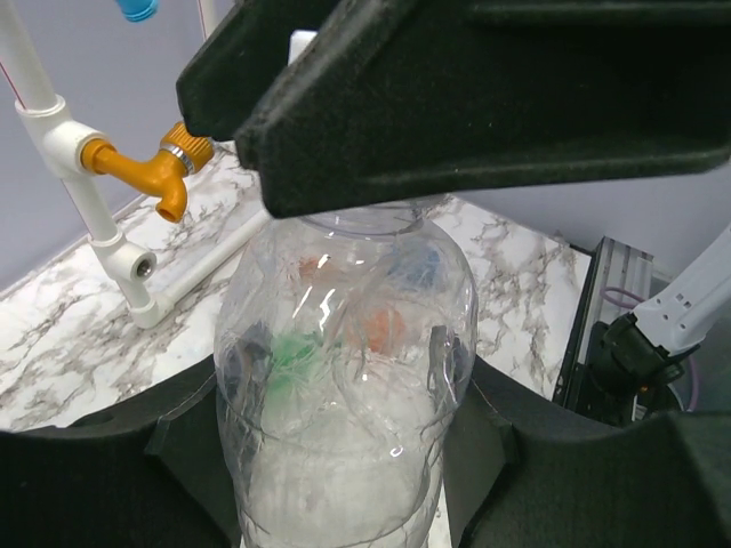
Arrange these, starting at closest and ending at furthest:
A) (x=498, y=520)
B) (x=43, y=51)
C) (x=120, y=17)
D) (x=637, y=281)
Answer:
(x=498, y=520)
(x=43, y=51)
(x=120, y=17)
(x=637, y=281)

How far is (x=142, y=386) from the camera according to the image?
0.546 metres

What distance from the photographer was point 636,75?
7.3 cm

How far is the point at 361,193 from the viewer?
0.062 metres

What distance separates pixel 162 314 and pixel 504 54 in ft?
2.007

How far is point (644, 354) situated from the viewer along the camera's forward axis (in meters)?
0.514

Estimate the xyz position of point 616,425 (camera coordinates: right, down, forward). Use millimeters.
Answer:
(321, 190, 576)

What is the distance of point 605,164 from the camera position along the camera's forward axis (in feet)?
0.244

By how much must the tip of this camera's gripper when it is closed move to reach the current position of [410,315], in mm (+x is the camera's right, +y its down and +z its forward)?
(16, -11, -52)

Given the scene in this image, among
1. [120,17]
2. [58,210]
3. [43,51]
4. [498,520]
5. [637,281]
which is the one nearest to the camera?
[498,520]

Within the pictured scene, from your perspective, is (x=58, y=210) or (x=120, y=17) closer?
(x=120, y=17)

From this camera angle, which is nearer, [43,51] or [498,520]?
[498,520]

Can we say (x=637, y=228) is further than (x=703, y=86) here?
Yes

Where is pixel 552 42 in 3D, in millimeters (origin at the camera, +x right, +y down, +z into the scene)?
(26, -34, 64)

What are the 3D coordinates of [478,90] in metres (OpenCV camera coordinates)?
(0.015, -0.027, 0.063)

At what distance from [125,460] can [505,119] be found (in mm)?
72

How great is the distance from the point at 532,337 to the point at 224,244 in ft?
1.589

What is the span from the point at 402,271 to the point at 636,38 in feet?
0.185

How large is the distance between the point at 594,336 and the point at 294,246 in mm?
679

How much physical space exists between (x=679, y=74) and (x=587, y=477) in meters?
0.066

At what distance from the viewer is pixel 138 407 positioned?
82 millimetres

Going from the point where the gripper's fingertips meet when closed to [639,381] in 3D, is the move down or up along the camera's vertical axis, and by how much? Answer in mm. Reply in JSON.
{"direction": "down", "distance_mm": 106}

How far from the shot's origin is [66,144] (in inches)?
13.68

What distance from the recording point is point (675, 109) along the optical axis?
7.6 cm

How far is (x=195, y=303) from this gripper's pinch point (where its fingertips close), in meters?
0.537

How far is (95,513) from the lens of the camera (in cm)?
5.8

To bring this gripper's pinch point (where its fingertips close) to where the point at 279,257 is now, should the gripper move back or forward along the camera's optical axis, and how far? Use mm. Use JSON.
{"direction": "back", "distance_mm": 51}
